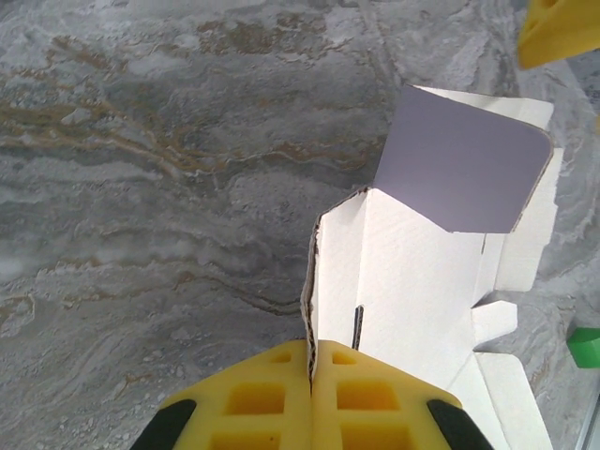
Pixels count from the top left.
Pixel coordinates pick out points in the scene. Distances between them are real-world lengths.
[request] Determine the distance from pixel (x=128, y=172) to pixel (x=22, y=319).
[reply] 96 millimeters
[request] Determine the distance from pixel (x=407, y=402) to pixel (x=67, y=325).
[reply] 196 millimeters
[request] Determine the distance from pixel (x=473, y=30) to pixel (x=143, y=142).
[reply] 402 millimeters
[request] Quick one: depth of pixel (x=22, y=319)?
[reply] 185 millimeters
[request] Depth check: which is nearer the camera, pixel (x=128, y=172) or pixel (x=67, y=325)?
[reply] pixel (x=67, y=325)
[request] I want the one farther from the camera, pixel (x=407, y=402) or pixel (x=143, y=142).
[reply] pixel (x=143, y=142)
